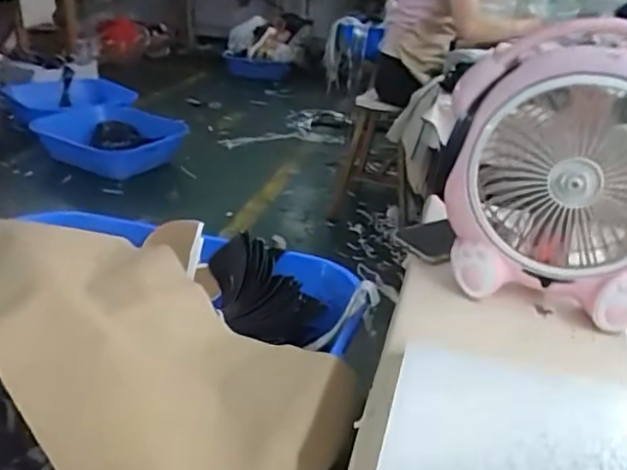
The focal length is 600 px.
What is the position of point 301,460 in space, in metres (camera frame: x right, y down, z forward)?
(-0.010, 0.183, 0.490)

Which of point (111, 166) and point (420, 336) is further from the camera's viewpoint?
point (111, 166)

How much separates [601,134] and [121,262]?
56.4 centimetres

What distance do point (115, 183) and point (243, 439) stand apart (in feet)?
6.867

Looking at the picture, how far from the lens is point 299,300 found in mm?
837

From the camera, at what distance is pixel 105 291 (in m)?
0.668

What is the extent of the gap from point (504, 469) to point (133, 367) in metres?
0.340

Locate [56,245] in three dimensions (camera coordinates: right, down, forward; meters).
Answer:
(-0.306, 0.012, 0.713)

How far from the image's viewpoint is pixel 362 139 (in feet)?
9.407

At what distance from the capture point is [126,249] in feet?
2.642

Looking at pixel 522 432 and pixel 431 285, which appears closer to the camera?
pixel 522 432

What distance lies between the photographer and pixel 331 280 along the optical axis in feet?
2.754

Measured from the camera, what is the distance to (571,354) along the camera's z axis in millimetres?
551

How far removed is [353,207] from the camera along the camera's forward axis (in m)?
2.346

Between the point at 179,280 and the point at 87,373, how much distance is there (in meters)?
0.226

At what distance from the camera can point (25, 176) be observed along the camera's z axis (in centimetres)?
241.9

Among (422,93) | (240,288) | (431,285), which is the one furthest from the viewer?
(422,93)

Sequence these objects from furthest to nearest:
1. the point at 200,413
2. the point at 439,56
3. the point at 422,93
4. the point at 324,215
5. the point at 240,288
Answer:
the point at 324,215, the point at 439,56, the point at 422,93, the point at 240,288, the point at 200,413

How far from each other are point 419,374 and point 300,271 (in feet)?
1.272

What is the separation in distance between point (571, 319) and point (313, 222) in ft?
5.790

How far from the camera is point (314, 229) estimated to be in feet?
7.704

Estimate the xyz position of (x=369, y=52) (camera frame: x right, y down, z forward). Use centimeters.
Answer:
(25.0, -81.4, 266.6)

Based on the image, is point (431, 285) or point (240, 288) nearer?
point (431, 285)
